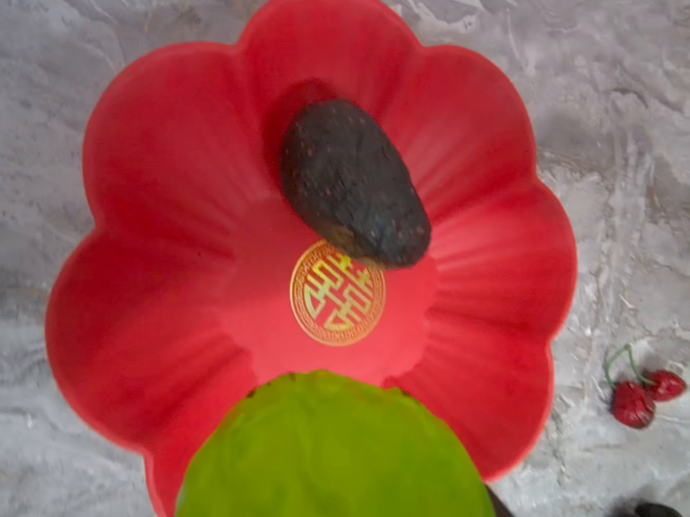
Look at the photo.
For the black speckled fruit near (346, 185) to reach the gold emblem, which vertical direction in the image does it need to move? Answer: Down.
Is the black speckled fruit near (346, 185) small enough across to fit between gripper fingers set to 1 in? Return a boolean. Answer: False
